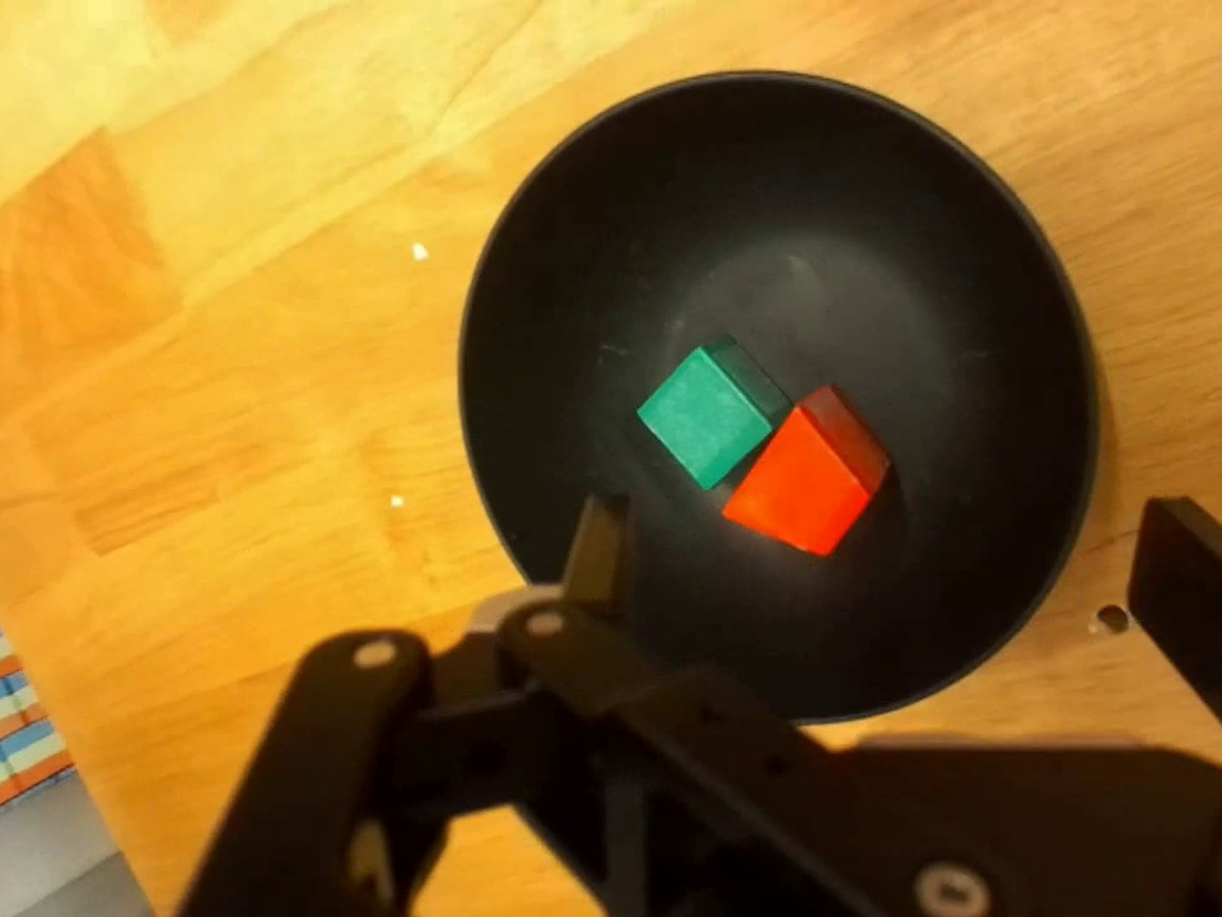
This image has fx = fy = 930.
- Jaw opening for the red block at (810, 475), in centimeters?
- ~3.3 centimeters
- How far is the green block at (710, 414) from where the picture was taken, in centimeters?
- ~27.2 centimeters
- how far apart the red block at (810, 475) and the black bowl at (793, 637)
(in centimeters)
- ~5.5 centimeters
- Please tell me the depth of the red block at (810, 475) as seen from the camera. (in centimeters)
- ~25.7 centimeters
